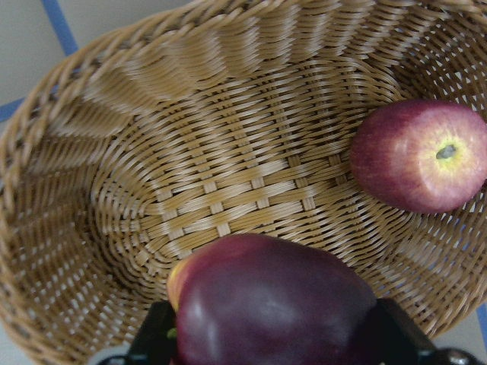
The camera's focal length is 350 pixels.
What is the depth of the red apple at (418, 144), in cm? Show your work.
Real size ~ 7.4 cm
Edges: (418, 99), (418, 212)
Apparent size = 212 - 99 = 113 px
Depth = focal length * real size / apparent size = 350 * 7.4 / 113 = 22.9 cm
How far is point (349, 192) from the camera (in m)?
0.280
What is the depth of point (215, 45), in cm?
21.0
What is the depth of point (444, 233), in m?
0.281
